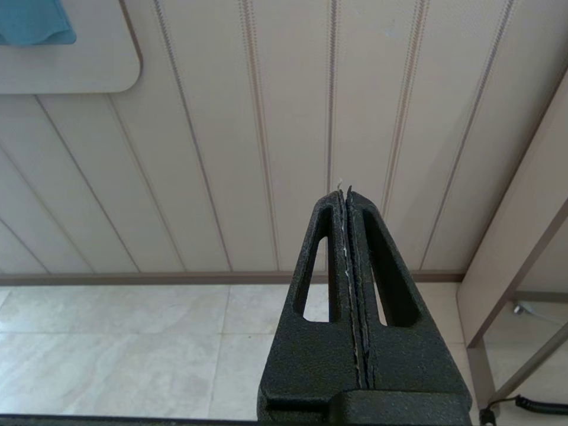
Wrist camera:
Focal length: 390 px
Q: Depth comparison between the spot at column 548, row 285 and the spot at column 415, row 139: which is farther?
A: The spot at column 548, row 285
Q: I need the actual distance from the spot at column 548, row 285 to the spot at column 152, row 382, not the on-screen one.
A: ~97.1 centimetres
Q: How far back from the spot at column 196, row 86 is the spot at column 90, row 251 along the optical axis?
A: ~34.8 centimetres
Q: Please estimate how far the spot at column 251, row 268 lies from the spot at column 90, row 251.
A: ~39.4 centimetres
